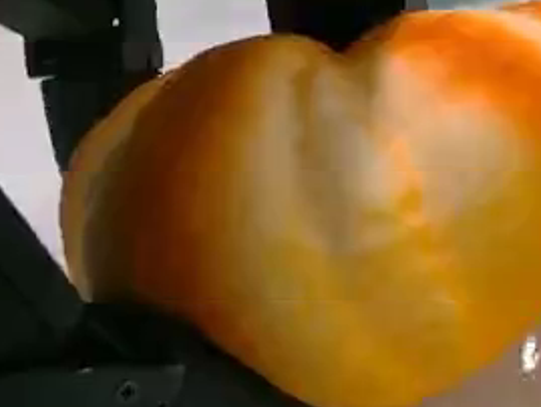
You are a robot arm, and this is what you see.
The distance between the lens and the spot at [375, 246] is 4.3 in.
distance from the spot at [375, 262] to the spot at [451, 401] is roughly 2.0 in
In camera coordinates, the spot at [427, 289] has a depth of 4.3 in.
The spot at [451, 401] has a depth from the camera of 5.8 in.
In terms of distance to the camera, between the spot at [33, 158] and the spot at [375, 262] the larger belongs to the spot at [33, 158].
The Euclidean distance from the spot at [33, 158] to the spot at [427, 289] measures 8.7 in.
